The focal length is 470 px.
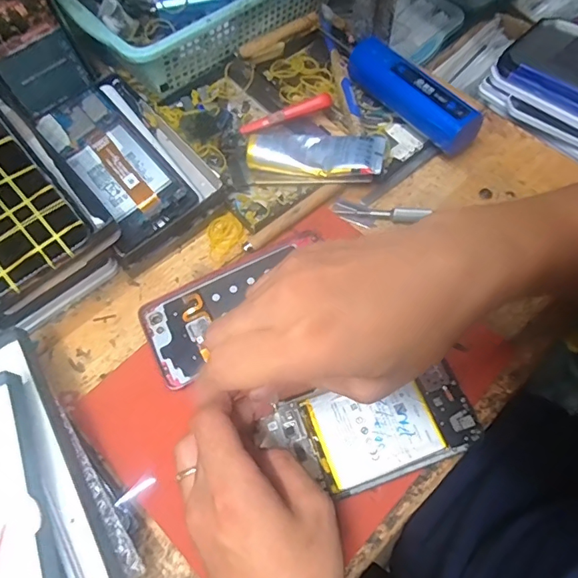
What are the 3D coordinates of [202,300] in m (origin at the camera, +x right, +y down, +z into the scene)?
(-0.067, 0.009, 0.367)

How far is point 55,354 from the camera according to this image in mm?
359

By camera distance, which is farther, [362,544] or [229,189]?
[229,189]

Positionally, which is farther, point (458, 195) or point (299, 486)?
point (458, 195)

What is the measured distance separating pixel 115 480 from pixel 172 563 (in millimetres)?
64

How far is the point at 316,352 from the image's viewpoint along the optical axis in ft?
0.668

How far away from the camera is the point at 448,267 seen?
8.50 inches

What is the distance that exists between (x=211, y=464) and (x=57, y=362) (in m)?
0.175

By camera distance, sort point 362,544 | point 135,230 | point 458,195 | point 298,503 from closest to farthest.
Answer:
1. point 298,503
2. point 362,544
3. point 135,230
4. point 458,195

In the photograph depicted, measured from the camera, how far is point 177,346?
35.3 centimetres

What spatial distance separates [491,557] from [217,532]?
0.928 feet

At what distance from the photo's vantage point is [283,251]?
0.385 meters

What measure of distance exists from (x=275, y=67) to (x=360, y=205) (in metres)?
0.177

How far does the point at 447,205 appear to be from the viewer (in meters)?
0.405

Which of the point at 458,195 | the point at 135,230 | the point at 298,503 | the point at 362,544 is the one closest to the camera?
the point at 298,503

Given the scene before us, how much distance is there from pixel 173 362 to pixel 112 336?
57mm

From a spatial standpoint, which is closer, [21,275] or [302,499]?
[302,499]

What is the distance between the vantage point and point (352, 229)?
1.297 feet

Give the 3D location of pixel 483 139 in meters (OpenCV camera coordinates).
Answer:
(0.177, -0.137, 0.432)

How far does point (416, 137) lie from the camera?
43.4cm

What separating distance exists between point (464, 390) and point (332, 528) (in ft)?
0.446

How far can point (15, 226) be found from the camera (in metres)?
0.311

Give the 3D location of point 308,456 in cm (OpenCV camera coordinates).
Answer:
(1.2, 11.0, 31.1)
